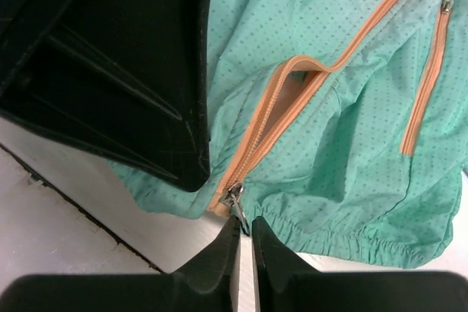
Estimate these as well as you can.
I'm aiming for the zipper at 436,56: left or right from here?

For the zipper at 436,56, it's right.

distance camera the zipper at 436,56
Roughly is fine.

About 266 millimetres from the camera.

